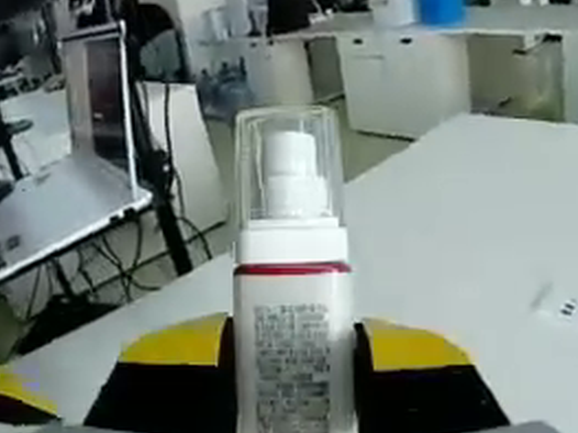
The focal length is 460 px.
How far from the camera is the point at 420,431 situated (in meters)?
0.071

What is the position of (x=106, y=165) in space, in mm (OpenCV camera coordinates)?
(-287, -70, 686)

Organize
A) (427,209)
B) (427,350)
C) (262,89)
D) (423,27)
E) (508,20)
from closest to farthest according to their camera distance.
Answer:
(427,350) → (427,209) → (508,20) → (423,27) → (262,89)

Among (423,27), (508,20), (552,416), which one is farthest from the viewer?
(423,27)

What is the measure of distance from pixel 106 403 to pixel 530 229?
64.2cm

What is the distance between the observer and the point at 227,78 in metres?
3.856

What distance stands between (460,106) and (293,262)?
2877 mm

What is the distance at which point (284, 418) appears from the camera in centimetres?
10.5

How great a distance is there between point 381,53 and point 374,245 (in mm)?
2327

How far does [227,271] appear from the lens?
2.245 ft

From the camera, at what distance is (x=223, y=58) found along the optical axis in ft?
13.136

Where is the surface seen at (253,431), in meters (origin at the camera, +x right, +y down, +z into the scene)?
(-0.009, 0.054, 0.106)

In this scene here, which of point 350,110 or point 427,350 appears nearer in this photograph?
point 427,350

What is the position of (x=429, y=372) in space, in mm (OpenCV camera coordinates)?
(28, 33, 87)

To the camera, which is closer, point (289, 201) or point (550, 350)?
point (289, 201)

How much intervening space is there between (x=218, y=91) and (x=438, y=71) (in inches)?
84.45

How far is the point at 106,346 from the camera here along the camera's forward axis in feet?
1.848

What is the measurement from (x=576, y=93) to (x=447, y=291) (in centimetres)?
187.3

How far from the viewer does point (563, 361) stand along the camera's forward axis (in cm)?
38.9

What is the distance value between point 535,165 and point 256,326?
0.800 metres

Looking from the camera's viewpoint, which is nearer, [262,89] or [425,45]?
[425,45]

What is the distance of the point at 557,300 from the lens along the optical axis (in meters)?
0.466

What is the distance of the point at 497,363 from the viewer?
1.374 ft
